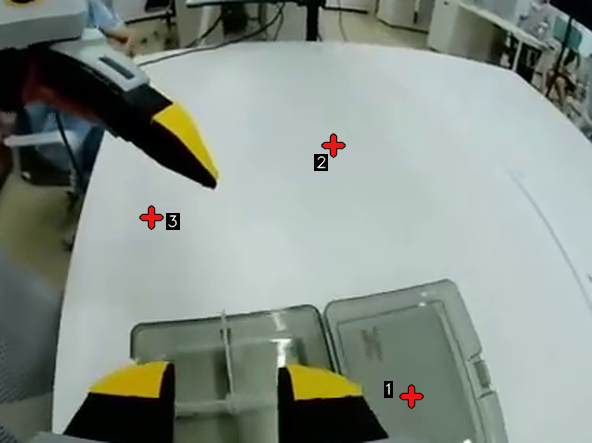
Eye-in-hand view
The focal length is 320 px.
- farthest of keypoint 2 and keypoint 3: keypoint 2
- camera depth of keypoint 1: 178 mm
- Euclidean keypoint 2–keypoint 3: 226 mm
